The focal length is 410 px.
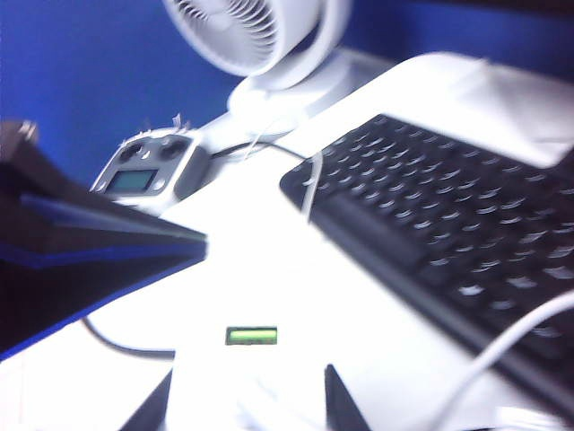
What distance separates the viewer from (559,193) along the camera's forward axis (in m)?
0.280

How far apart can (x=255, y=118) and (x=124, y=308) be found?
0.317 metres

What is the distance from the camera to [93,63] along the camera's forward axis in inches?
23.95

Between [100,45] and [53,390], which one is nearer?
[53,390]

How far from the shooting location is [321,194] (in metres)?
0.371

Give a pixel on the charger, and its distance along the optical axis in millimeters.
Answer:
(242, 382), 85 millimeters

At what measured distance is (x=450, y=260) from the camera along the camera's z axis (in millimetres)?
267

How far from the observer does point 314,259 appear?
1.190ft

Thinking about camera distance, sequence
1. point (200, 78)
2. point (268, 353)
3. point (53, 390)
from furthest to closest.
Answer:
point (200, 78), point (53, 390), point (268, 353)

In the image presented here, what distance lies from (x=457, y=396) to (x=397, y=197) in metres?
0.151

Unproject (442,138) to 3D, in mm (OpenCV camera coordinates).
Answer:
(136, -68, 370)

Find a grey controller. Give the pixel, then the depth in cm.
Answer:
[148,169], 59.6 cm

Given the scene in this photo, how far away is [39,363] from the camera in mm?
427

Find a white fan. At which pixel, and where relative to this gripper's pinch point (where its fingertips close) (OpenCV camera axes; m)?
(260,36), offset (-0.033, -0.271, 0.442)

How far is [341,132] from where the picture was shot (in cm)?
49.2

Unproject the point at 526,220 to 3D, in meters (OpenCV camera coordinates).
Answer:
(0.155, 0.004, 0.272)

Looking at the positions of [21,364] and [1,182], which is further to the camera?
[21,364]

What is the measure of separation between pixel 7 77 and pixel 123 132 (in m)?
0.169

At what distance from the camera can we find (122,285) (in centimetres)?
15.6

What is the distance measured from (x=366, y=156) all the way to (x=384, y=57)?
0.364 m
